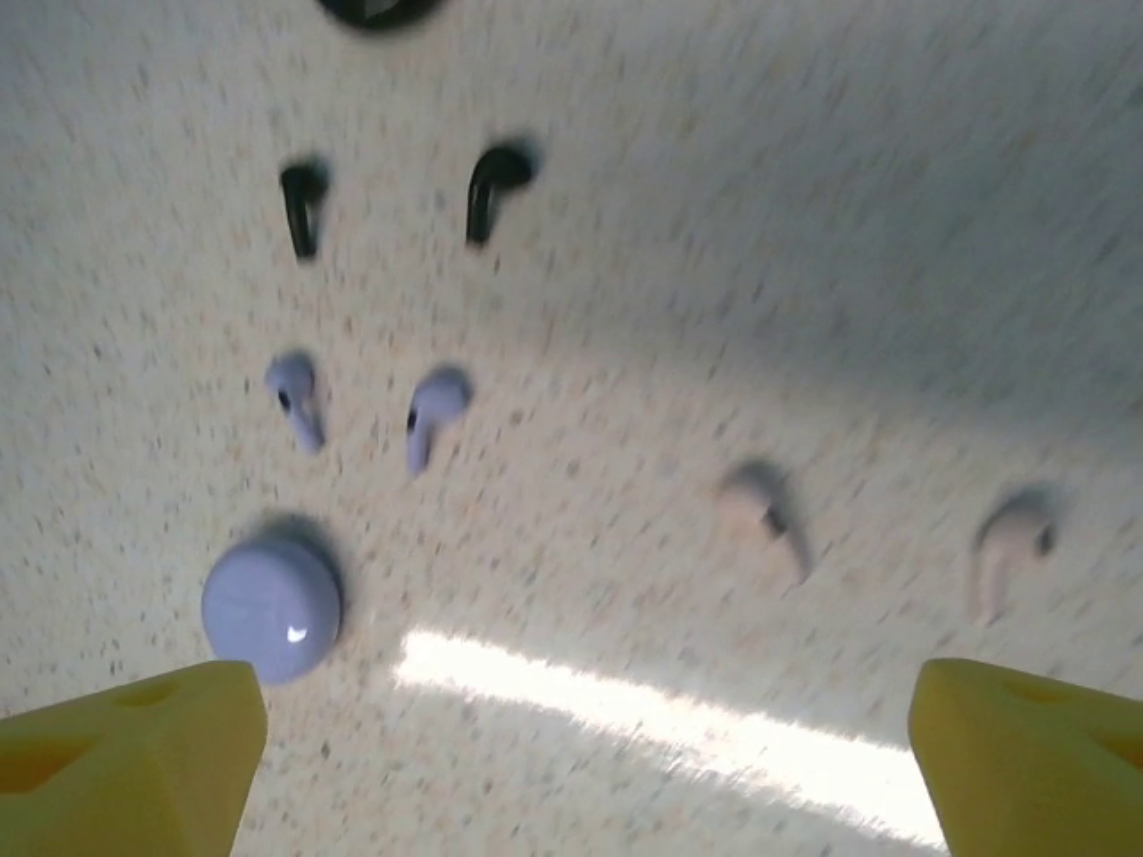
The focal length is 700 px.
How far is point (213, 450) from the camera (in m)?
0.254
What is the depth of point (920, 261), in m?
0.183
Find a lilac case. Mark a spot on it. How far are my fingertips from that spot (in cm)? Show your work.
Where the fingertips would meet: pixel (584, 695), depth ≈ 9.3 cm
Lilac case: pixel (274, 609), depth ≈ 22.7 cm
Ahead = object depth − fingertip depth = 22.7 − 9.3 = 13.4 cm
Right of the fingertips ≈ -9.9 cm
Down from the fingertips ≈ 2.2 cm
Total distance = √(ahead² + right² + down²) = √(13.4² + (-9.9)² + 2.2²) = 16.8 cm
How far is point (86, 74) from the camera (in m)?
0.267
